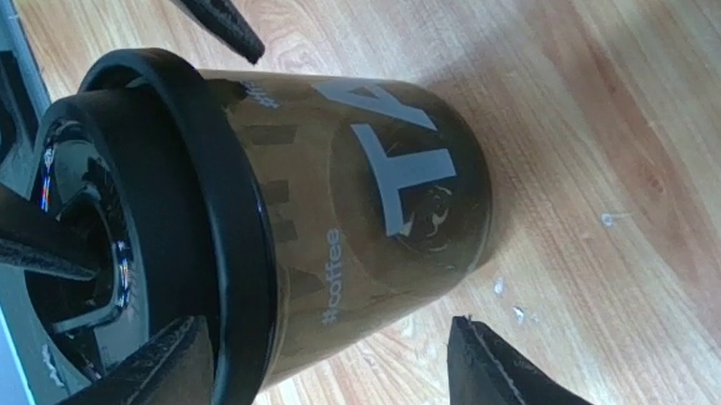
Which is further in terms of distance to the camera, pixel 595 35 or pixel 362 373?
pixel 362 373

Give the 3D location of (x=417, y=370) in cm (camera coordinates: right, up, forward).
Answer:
(1.9, -5.5, 26.2)

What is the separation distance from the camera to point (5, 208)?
0.165 metres

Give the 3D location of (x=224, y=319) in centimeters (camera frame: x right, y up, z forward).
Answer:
(-2.6, -2.3, 15.3)

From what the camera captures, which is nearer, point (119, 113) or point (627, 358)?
point (119, 113)

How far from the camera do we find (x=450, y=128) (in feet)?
0.723

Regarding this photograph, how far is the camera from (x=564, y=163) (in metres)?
0.214

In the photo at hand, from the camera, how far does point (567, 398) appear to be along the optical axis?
0.335 ft

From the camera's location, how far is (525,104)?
21.9 centimetres

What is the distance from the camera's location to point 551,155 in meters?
0.216

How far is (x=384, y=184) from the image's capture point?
0.189 metres

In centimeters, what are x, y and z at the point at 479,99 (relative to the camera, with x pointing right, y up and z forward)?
(3.3, 2.9, 23.0)

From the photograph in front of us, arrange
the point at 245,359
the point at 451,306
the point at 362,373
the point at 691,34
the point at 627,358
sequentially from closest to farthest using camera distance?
the point at 245,359
the point at 691,34
the point at 627,358
the point at 451,306
the point at 362,373

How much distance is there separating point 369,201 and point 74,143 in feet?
0.216

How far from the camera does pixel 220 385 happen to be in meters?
0.160

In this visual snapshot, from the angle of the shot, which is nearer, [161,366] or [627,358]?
[161,366]

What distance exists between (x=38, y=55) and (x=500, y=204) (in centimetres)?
30.6

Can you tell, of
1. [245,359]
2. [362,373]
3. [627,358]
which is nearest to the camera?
[245,359]

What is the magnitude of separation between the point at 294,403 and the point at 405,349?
0.230ft

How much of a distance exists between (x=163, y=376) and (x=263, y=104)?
0.265ft

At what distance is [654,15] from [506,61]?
0.138ft

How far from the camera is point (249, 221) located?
15.4cm
